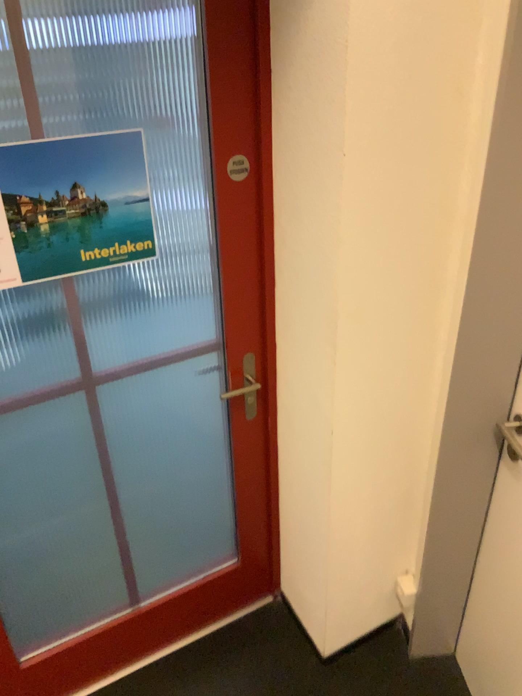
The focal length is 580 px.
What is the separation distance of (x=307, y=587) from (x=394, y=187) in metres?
1.33

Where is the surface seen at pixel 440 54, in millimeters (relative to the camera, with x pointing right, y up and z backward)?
(357, 565, -1152)

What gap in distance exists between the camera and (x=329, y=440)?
153 cm

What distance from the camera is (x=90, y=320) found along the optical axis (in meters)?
2.73

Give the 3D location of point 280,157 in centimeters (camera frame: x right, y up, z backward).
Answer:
(5, 43, -138)

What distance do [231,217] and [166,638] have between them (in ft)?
4.81

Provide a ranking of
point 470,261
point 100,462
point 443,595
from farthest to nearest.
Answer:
point 443,595 > point 100,462 > point 470,261

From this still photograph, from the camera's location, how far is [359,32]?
1044 millimetres

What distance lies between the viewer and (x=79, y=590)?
228 cm

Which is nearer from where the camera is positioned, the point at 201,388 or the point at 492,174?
the point at 492,174

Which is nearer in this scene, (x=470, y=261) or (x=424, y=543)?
(x=470, y=261)

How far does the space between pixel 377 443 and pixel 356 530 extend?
31 centimetres

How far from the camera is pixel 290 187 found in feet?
4.45

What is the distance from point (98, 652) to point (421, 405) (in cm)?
130

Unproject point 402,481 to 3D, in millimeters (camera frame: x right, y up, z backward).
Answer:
(422, -417, -1729)

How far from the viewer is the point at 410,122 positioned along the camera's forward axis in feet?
3.90

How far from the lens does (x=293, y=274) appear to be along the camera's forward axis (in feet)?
4.72

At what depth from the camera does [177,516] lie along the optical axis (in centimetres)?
183

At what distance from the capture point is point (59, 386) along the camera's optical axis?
1.53 m

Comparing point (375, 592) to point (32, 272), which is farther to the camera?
point (375, 592)

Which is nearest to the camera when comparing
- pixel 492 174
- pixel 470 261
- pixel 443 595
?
pixel 492 174

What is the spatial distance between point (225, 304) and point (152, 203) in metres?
0.33

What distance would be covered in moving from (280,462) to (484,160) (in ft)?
3.50
